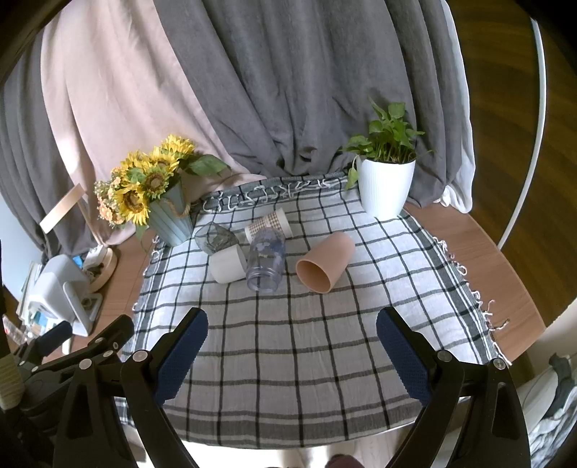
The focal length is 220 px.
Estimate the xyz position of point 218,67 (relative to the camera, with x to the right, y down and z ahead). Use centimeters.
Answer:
(-16.2, -40.2, 35.5)

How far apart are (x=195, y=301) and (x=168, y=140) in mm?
399

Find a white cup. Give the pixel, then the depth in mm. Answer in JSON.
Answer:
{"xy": [228, 266], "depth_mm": 401}

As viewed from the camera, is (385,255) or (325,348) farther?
(385,255)

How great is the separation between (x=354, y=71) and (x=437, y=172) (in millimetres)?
321

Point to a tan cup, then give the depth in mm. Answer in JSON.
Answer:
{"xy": [324, 261], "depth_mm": 353}

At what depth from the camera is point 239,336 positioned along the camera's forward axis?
349 millimetres

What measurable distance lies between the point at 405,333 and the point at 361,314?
0.921ft

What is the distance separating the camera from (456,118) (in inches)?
13.39

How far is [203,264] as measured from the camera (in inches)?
19.20

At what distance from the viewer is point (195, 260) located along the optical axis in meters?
0.501

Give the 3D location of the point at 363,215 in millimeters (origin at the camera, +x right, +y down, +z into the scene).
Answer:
(179, -79, 527)

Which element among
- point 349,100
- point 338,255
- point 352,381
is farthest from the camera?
point 349,100

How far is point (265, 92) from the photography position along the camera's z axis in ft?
1.411

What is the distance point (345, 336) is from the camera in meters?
0.322

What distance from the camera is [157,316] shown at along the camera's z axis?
1.283ft

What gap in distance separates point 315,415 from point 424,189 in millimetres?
568

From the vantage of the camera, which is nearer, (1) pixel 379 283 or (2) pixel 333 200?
(1) pixel 379 283

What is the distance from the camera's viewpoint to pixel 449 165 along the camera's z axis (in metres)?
0.430

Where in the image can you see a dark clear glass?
(216, 238)

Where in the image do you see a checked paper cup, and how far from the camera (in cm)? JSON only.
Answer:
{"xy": [268, 223], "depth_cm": 46.3}
